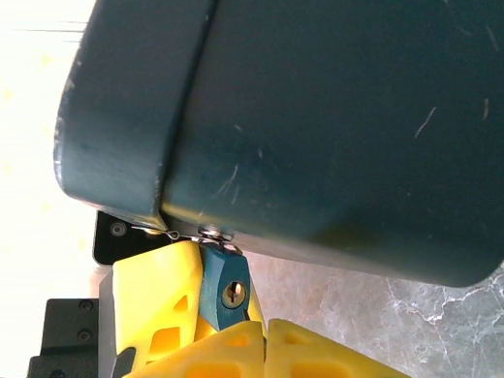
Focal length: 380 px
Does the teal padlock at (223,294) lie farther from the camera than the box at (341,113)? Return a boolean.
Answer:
True
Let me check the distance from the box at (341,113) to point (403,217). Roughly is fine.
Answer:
20 millimetres
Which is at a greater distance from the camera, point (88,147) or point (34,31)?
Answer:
Point (34,31)
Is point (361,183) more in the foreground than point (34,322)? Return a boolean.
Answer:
True
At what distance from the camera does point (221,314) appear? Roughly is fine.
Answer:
119 millimetres
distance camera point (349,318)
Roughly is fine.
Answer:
221 millimetres
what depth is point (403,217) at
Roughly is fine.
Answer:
61 millimetres
